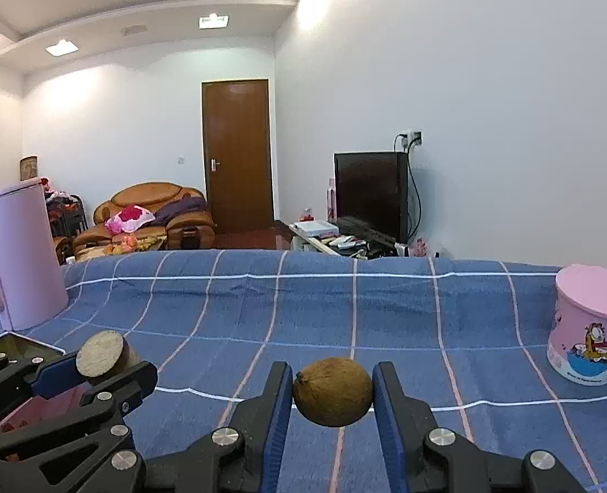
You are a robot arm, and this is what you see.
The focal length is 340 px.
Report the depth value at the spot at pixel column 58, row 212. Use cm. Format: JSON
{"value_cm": 314}

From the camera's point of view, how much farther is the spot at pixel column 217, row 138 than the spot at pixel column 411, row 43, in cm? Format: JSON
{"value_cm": 262}

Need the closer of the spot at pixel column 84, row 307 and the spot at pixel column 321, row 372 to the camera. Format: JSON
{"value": "spot at pixel column 321, row 372"}

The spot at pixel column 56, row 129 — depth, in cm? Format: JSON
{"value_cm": 335}

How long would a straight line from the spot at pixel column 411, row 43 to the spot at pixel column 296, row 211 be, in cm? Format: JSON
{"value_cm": 243}

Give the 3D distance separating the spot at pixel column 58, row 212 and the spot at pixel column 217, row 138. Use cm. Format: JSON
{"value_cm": 215}

